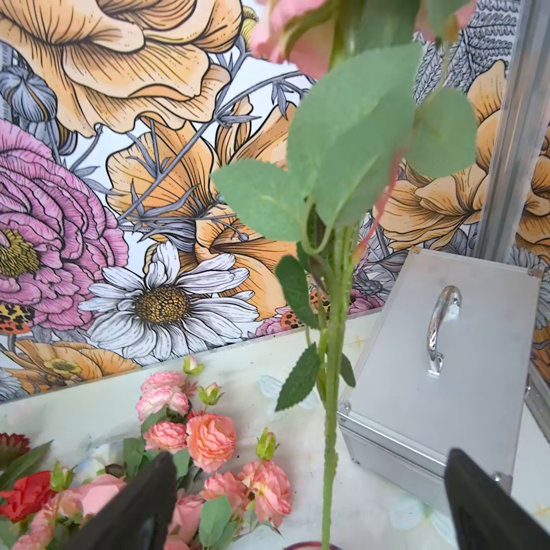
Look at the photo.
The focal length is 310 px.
[INFO] tool tip to the silver case seen at (409, 413) along axis: 15.4cm
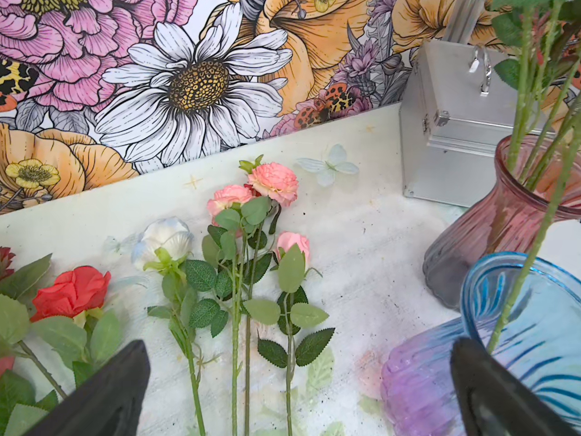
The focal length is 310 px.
[INFO] tool tip to the red rose seen at (77, 292) along axis: 20.8cm
